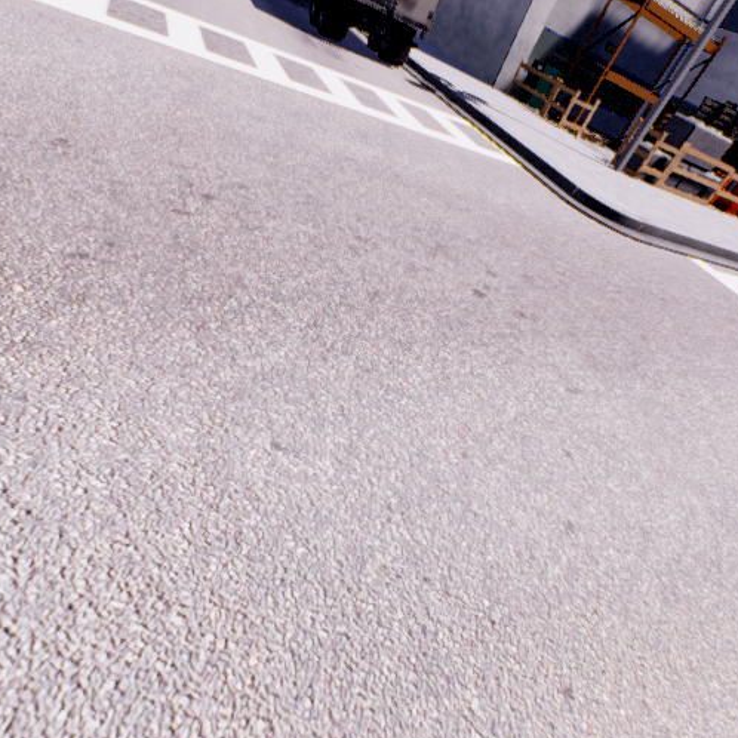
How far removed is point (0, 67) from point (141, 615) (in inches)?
218

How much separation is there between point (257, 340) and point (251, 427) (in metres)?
0.75

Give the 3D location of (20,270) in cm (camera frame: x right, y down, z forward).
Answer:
(-197, -54, 277)

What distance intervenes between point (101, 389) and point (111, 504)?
0.67 meters

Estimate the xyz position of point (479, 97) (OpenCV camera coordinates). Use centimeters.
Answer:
(349, -844, 1544)

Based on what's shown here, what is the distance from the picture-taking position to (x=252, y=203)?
4.50m

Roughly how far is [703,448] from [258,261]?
4.07m

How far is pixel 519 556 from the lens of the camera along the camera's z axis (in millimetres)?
2426

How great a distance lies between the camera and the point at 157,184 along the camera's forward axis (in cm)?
413

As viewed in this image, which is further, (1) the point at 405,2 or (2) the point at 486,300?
(1) the point at 405,2

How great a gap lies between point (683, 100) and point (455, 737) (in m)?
26.5

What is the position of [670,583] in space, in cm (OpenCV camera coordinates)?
(177, 126, 266)

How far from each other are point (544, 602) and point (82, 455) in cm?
225

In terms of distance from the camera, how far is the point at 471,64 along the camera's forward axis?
21.1 m

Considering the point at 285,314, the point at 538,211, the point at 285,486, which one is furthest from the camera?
the point at 538,211

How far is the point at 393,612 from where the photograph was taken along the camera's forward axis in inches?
77.2

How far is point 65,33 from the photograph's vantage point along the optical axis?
625 centimetres

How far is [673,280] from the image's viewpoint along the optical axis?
8.08 meters

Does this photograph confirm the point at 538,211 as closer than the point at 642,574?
No

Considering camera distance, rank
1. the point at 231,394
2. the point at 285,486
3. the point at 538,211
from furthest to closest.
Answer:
the point at 538,211, the point at 231,394, the point at 285,486

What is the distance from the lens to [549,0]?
709 inches

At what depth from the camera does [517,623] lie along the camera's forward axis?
212 cm
